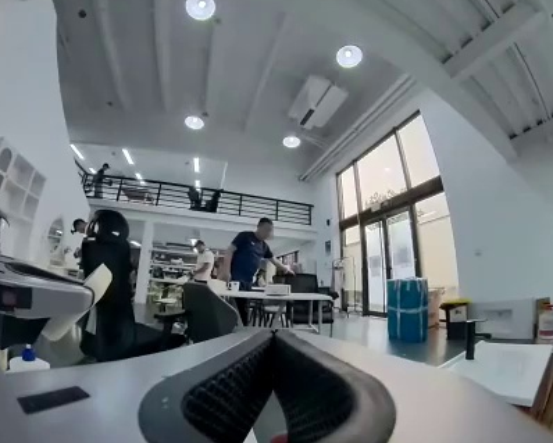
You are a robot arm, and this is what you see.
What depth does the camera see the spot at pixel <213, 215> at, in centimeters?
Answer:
I'd estimate 629.4 centimeters.
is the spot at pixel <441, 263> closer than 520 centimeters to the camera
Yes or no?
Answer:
yes
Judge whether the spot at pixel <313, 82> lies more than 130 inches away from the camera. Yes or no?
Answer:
yes
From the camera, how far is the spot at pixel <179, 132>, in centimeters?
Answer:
The spot at pixel <179, 132> sits about 669.7 centimeters away.
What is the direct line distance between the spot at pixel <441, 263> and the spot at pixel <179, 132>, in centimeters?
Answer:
My estimate is 819.6 centimeters.
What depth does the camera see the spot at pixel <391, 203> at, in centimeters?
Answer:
449.0 centimeters, roughly.
